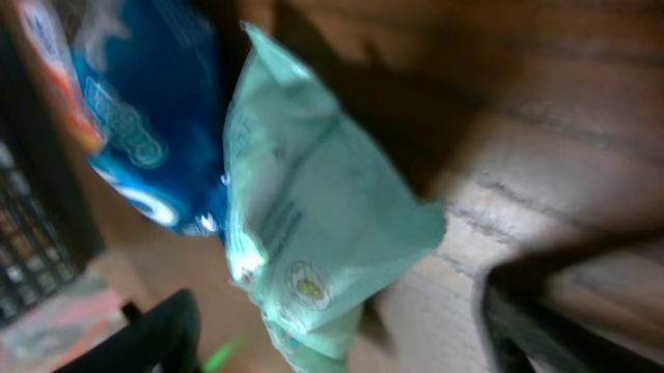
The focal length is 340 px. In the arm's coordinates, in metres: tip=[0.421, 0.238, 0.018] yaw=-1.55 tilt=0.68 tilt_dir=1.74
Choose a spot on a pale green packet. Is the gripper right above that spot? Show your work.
Pale green packet: pixel (310, 228)
Spot straight below the gripper: (328, 308)
Gap right in the picture ≈ -0.004 m
Gap up in the picture ≈ 0.027 m
Picture right, in the arm's axes = (cos(yaw), sin(yaw)) = (cos(-1.55), sin(-1.55)) = (0.021, -1.000)
Picture up, in the arm's axes = (-sin(yaw), cos(yaw)) = (1.000, 0.021)
Move = gap right × picture right + gap up × picture up = -0.004 × (0.021, -1.000) + 0.027 × (1.000, 0.021) = (0.027, 0.005) m
New position = tip + move = (0.421, 0.238) + (0.027, 0.005) = (0.448, 0.243) m
Distance to move = √(0.027² + 0.005²) = 0.027 m
Lined up (within 0.02 m)? 0.027 ≥ 0.02, so no
